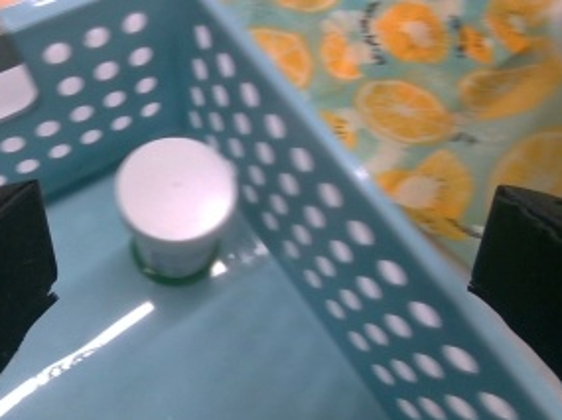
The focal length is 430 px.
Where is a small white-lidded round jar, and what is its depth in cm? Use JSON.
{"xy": [176, 206], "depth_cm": 14.5}
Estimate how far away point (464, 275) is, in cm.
20.2
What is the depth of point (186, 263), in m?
0.170
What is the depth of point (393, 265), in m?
0.127
